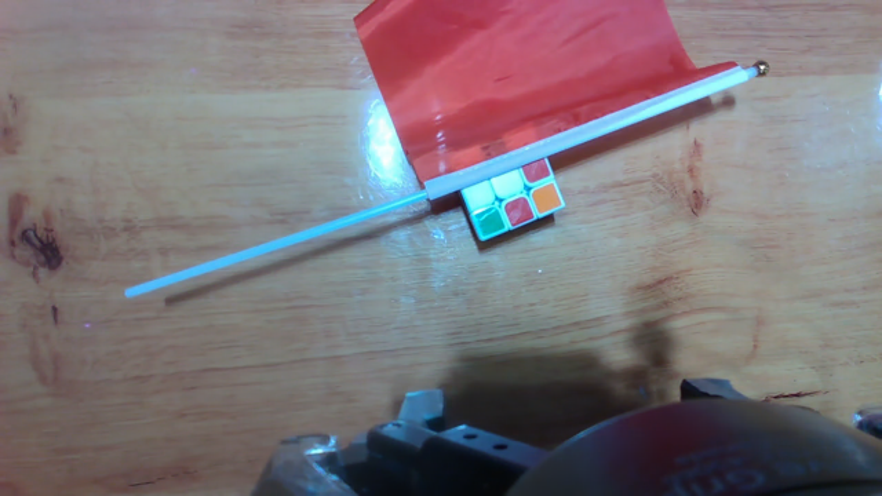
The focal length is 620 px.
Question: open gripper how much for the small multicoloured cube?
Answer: Approx. 32 millimeters.

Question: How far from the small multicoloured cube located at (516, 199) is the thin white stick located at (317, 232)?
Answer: Approx. 119 millimeters.

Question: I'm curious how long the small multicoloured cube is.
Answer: Approx. 55 millimeters.

